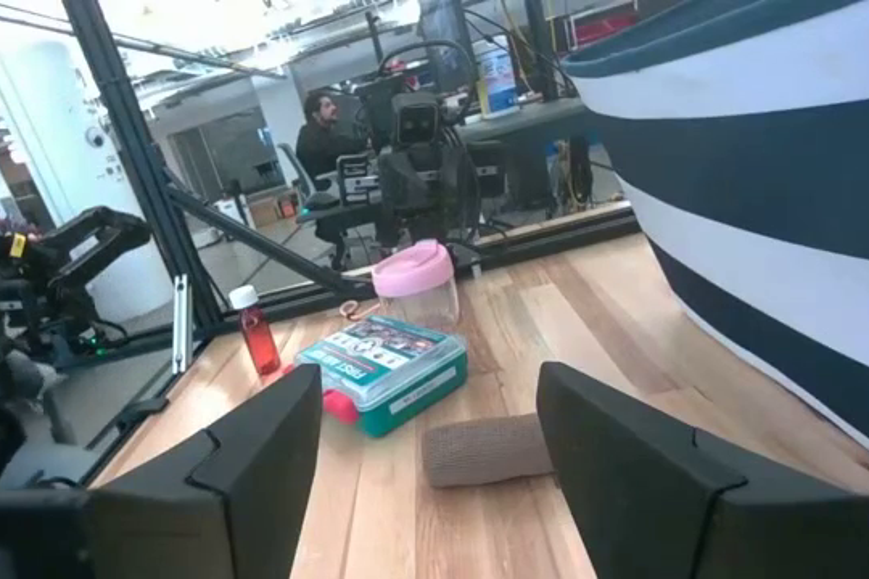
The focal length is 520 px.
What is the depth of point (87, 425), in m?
0.642
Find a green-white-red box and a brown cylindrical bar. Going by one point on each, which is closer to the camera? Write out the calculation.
Green-white-red box: at (382, 373), depth ≈ 44.5 cm
Brown cylindrical bar: at (488, 447), depth ≈ 34.4 cm
Compare the depths: 34.4 < 44.5
Closer: brown cylindrical bar
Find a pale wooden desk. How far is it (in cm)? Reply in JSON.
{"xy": [395, 515], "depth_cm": 35.4}
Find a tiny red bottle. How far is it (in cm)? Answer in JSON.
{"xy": [255, 336], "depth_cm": 63.0}
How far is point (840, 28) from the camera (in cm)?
15.8
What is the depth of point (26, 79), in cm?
335.6
